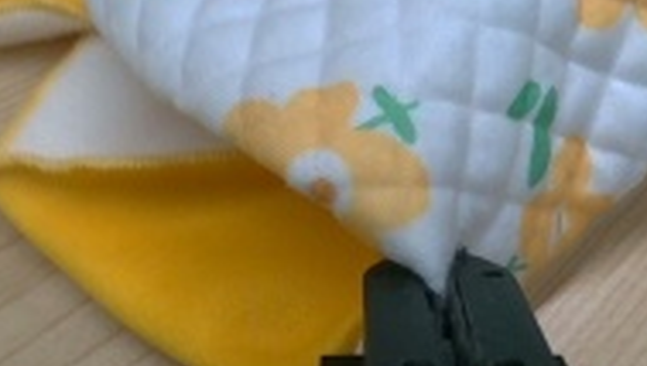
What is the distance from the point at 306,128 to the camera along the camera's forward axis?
9.0 centimetres

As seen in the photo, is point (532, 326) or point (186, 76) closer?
point (532, 326)

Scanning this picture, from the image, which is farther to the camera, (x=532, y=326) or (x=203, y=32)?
(x=203, y=32)

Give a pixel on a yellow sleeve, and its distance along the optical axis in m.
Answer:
(179, 251), 0.122 m

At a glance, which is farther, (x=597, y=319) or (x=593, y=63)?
(x=597, y=319)

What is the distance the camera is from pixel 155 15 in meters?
0.106

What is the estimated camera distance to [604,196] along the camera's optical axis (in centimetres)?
10.9

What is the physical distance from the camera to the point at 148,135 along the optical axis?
0.143 m

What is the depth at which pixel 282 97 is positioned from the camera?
92mm

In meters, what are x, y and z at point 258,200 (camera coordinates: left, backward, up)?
(0.011, -0.127, -0.003)

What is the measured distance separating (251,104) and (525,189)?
0.123ft

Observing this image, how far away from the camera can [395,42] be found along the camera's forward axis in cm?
10.5

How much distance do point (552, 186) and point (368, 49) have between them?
3.1 cm

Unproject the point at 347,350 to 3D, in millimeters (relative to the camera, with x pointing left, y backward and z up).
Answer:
(-3, -105, -24)

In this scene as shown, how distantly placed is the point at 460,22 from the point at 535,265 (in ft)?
0.119

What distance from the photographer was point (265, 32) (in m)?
0.099

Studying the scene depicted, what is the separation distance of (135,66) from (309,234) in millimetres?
37

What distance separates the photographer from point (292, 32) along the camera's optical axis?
9.8cm
